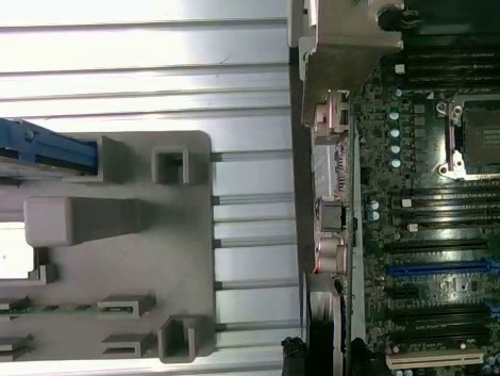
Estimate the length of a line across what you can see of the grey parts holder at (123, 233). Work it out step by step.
Physical span ≈ 20.2 cm
Edges: (87, 134), (92, 358)
Span in the image = √((92 - 87)² + (358 - 134)²) = 224 px
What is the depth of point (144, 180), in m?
0.379
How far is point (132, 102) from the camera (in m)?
0.381
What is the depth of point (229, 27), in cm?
37.9
